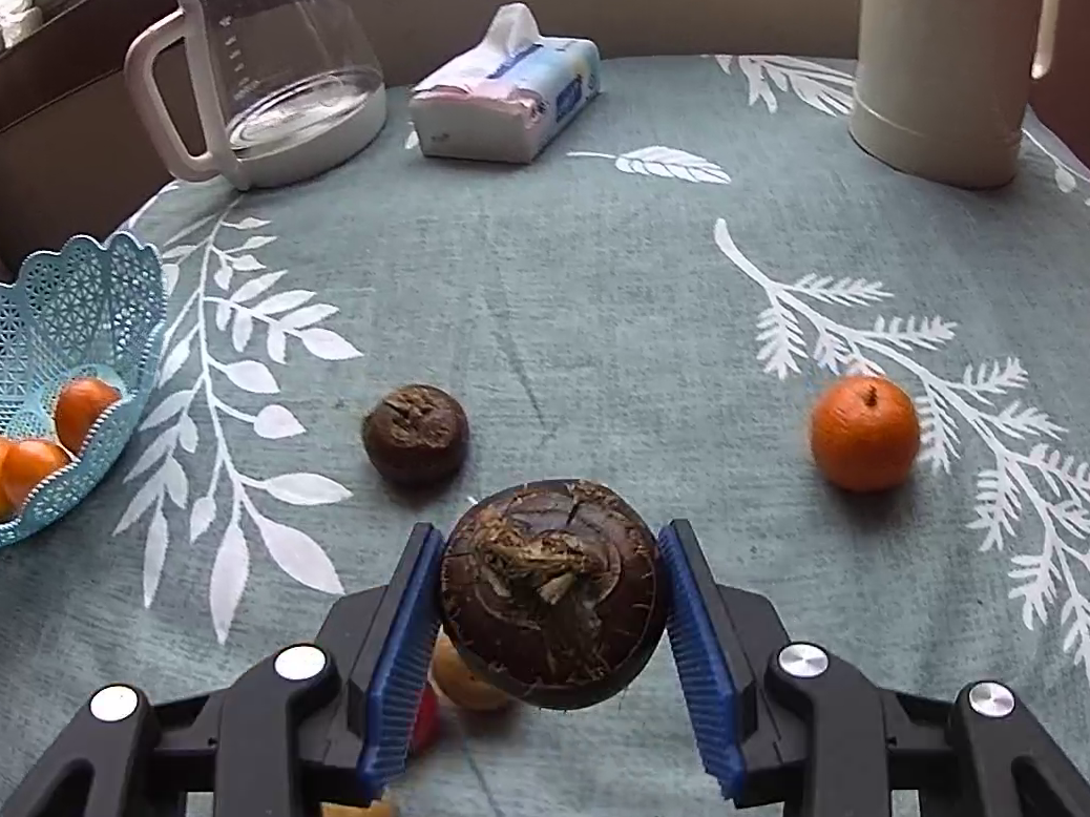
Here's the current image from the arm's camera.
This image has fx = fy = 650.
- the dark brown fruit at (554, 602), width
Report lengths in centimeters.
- 3.9 cm
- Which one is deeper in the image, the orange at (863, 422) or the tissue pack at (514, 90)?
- the tissue pack
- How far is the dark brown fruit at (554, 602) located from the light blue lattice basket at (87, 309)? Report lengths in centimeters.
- 37.2 cm
